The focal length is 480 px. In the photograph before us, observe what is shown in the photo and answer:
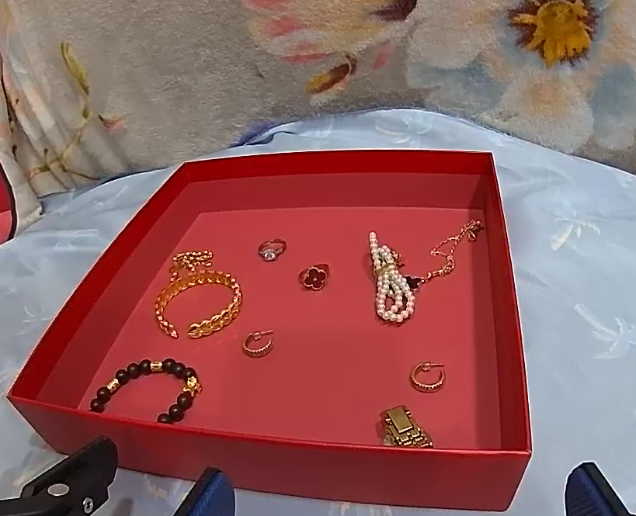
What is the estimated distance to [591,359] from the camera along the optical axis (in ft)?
0.751

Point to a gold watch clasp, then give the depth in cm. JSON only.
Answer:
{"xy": [403, 427], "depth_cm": 19.5}

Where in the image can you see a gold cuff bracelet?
(200, 305)

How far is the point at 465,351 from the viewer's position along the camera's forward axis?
0.243 metres

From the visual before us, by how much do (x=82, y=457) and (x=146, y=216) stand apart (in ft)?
0.733

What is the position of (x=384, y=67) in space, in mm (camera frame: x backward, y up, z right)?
(-399, 169, 52)

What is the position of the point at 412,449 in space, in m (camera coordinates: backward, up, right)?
(-0.150, -0.064, 0.031)

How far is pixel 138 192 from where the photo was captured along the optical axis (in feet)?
1.560

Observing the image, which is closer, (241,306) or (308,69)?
(241,306)

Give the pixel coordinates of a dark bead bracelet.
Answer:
(148,387)

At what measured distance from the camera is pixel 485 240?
0.317 m

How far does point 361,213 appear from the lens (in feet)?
1.198

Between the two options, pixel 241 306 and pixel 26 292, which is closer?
pixel 241 306

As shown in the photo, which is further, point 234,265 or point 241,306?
point 234,265

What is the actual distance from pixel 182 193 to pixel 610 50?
36.5 cm

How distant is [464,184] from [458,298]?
105 millimetres

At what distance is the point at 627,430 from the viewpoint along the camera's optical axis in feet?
0.610

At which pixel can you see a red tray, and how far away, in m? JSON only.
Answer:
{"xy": [272, 451], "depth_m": 0.165}

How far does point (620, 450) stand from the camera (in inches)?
7.00

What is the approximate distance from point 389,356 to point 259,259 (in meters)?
0.129

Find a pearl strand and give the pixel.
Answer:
(391,287)

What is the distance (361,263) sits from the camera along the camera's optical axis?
1.039 ft
